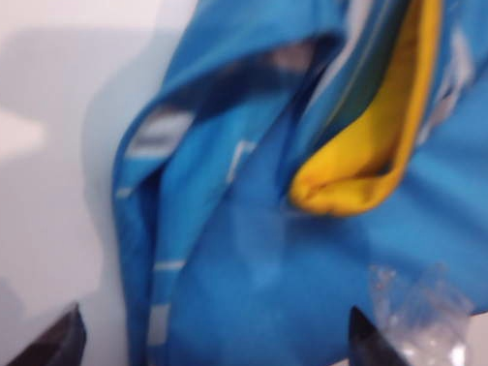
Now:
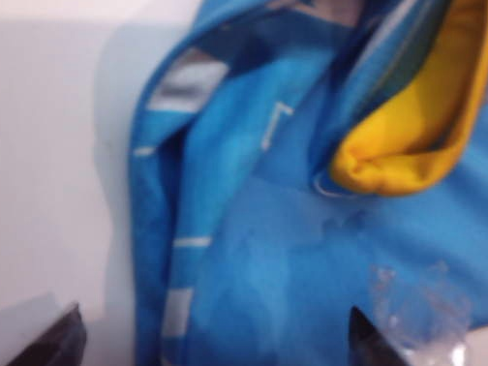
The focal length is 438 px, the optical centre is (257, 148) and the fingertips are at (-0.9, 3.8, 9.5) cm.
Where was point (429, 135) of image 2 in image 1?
[377, 159]
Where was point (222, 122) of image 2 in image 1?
[191, 162]
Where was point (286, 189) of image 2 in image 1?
[256, 211]
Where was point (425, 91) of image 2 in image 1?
[376, 120]
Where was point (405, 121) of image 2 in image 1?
[356, 148]
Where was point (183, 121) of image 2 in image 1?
[156, 165]
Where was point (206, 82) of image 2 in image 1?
[175, 130]
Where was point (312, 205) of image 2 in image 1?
[281, 223]
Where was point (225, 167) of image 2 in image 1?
[194, 201]
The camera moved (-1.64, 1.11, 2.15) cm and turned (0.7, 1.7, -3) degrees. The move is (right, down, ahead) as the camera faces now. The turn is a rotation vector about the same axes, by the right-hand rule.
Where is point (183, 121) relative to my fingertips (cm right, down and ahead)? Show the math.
In image 1: (156, 165)
Lens distortion: small
Without the rotation = (156, 165) rotated by (-0.7, -1.7, 3) degrees = (141, 165)
Parallax in y = 165 - 121 = 44 px
Pixels from centre = 165 - 148 = 17 px
Depth = (focal length × move down - pixels from centre × move ahead) / parallax = (438 × 1.11 - 17 × 2.15) / 44 = (486.18 - 36.55) / 44 = 449.63 / 44 = 10.2 cm
Right of the camera = (x - centre x) × depth / focal length = (183 - 257) × 10.2 / 438 = -1.7 cm
Down from the camera = (y - centre y) × depth / focal length = (121 - 148) × 10.2 / 438 = -0.6 cm
From the fingertips = (right, down, depth) - fingertips = (-1.7, -0.6, 10.2) - (-0.9, 3.8, 9.5) = (-0.8, -4.4, 0.7) cm
Between the fingers? no
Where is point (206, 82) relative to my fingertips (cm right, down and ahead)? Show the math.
In image 1: (175, 130)
Lens distortion: small
Without the rotation = (175, 130) rotated by (-0.7, -1.7, 3) degrees = (162, 131)
Parallax in y = 131 - 82 = 49 px
Pixels from centre = 131 - 148 = -17 px
Depth = (focal length × move down - pixels from centre × move ahead) / parallax = (438 × 1.11 - (-17) × 2.15) / 49 = (486.18 - (-36.55)) / 49 = 522.73 / 49 = 10.7 cm
Right of the camera = (x - centre x) × depth / focal length = (206 - 257) × 10.7 / 438 = -1.2 cm
Down from the camera = (y - centre y) × depth / focal length = (82 - 148) × 10.7 / 438 = -1.6 cm
From the fingertips = (right, down, depth) - fingertips = (-1.2, -1.6, 10.7) - (-0.9, 3.8, 9.5) = (-0.3, -5.4, 1.2) cm
Between the fingers? no
